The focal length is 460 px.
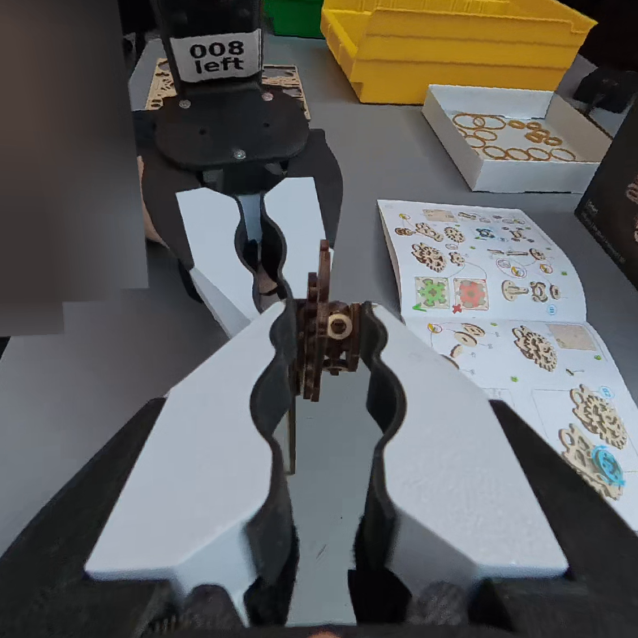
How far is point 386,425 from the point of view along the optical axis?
0.104 metres

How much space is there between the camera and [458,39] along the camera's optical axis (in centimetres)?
54.4

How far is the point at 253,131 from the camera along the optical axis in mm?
224

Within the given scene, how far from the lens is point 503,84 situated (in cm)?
59.5

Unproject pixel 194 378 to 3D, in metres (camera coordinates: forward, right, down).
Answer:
(0.100, -0.027, 0.014)

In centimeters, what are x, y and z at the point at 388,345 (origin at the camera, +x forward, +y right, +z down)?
(11.0, 1.7, 0.7)

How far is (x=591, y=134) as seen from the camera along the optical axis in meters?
0.519

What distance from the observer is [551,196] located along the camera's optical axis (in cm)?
46.5

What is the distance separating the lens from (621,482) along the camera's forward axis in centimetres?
24.4

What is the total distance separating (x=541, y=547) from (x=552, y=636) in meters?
0.012

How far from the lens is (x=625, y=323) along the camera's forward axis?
338mm

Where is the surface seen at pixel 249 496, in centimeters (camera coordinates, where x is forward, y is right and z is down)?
(7.2, -1.1, 2.9)

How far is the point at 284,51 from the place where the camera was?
71.2 cm
